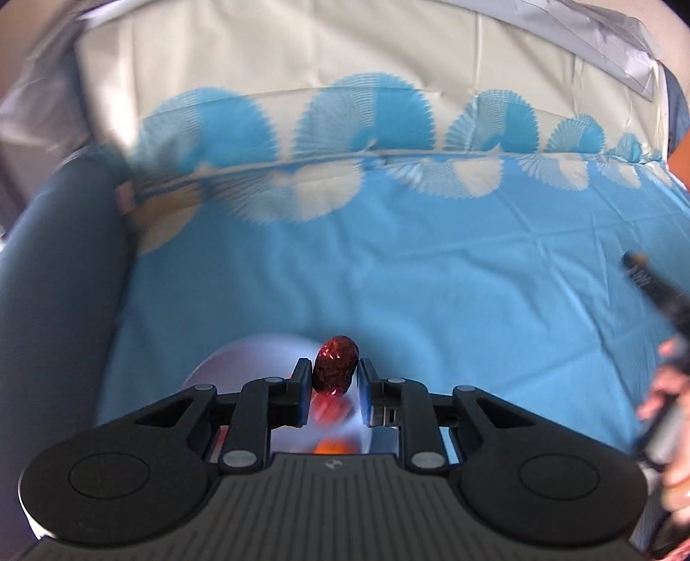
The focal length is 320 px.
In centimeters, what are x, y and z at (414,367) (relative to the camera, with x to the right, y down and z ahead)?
(8.6, 8.7, 33.7)

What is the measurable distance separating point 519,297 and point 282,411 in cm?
39.1

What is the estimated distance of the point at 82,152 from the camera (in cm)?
41.7

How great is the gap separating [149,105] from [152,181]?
141 mm

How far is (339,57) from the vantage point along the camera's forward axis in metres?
0.434

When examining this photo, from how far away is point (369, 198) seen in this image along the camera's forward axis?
51.4cm

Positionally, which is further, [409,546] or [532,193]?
[532,193]

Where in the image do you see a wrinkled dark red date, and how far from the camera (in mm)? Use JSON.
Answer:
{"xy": [336, 365], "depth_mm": 142}

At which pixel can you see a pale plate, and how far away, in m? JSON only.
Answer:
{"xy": [242, 357], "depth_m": 0.328}

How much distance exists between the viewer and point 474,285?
0.401 metres

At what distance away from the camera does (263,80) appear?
1.423 feet

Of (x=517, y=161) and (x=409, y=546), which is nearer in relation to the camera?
(x=409, y=546)

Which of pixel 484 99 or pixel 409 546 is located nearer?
pixel 409 546

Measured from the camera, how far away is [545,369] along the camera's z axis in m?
0.317

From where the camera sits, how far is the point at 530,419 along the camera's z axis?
0.070 meters

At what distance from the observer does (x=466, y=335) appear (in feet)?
1.167

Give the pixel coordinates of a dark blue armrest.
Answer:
(56, 267)

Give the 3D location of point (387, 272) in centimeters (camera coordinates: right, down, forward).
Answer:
(6.8, -2.0, 42.1)

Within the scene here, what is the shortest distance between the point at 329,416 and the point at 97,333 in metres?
0.316

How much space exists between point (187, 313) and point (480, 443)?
0.394 m
